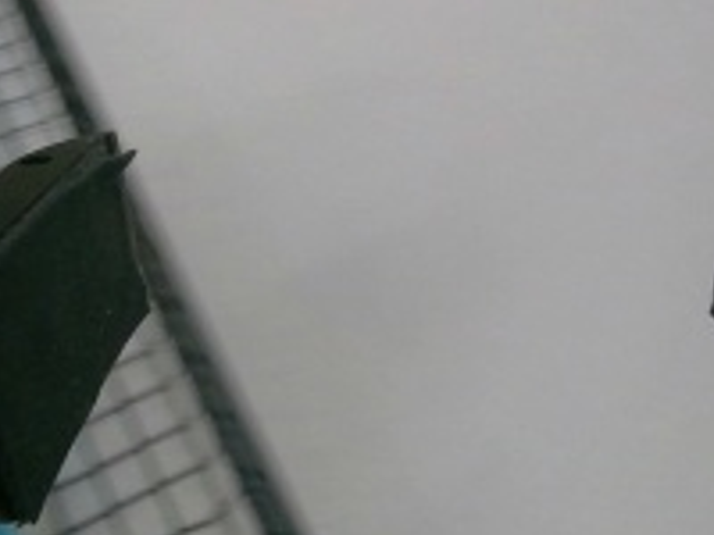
real distance the surface at (676, 386) to the surface at (587, 533) - 57 millimeters
real distance the surface at (433, 369) to the surface at (16, 501) - 166 millimeters
real distance the surface at (444, 397) to the surface at (622, 319) - 67 millimeters
the surface at (433, 369) camera distance - 233 millimeters
camera range to the surface at (587, 533) - 215 millimeters
farther from camera (the surface at (16, 501) vs the surface at (444, 397)) - the surface at (444, 397)
